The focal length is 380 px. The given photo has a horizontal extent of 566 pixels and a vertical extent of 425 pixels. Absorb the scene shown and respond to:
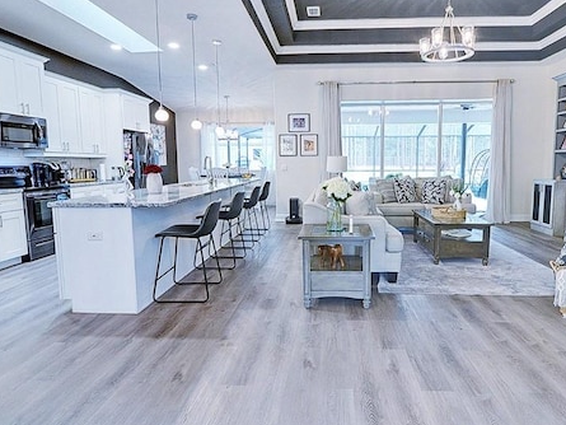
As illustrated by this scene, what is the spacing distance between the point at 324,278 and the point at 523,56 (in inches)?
246

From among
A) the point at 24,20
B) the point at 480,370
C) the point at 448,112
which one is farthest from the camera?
the point at 448,112

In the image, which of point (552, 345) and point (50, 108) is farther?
point (50, 108)

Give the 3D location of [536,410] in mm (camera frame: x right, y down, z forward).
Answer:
(1274, 994, 1800)

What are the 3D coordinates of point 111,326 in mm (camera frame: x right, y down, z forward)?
(-1302, 873, 3056)

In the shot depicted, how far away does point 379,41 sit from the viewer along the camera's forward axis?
663 centimetres

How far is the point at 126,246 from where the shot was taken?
3214 millimetres

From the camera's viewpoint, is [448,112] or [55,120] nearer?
[55,120]

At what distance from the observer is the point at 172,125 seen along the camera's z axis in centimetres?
1058

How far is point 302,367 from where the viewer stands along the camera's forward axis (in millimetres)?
2321

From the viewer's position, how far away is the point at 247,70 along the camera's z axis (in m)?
7.26

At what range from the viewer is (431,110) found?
7.22 m

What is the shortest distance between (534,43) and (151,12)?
638 centimetres

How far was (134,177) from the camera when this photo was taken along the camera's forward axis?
8.21 meters

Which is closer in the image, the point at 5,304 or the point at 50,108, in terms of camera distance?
the point at 5,304

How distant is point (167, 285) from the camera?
12.7ft

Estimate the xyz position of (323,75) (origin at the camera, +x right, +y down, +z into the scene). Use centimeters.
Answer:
(81, -265, 719)

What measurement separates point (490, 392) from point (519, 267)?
8.72 ft

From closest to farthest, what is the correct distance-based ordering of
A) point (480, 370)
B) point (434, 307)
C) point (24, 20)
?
point (480, 370), point (434, 307), point (24, 20)

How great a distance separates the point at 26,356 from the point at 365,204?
3061 millimetres

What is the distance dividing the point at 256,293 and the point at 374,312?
1.15 metres

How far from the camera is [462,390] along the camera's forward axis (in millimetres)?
2005

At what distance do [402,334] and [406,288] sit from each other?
3.20 ft
